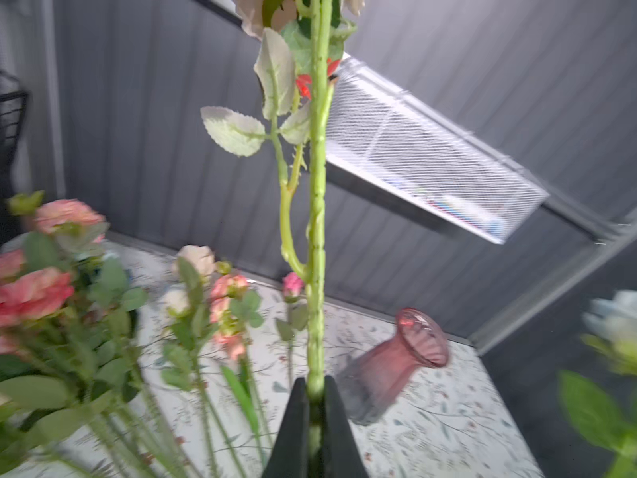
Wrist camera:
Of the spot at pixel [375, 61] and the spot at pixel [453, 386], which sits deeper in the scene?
I'd go with the spot at pixel [453, 386].

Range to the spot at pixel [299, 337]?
It's about 57.8cm away.

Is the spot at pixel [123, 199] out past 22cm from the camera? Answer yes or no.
Yes

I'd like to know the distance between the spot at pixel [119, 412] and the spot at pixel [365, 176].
Around 46.3cm, point to point.

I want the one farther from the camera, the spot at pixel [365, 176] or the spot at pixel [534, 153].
It would be the spot at pixel [534, 153].

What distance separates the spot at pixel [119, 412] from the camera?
Depth: 35.5cm.

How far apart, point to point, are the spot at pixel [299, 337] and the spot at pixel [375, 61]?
I'd say 50.6cm.

